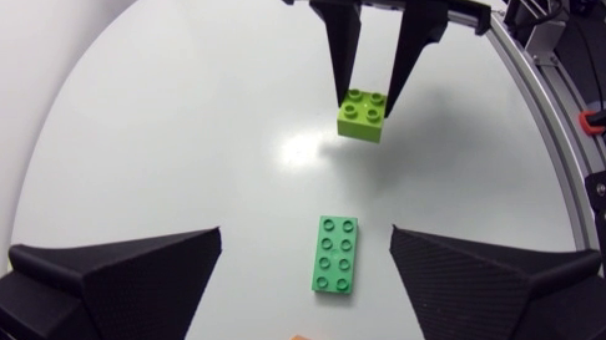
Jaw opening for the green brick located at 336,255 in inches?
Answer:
1.2
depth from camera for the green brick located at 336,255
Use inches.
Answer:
8.6
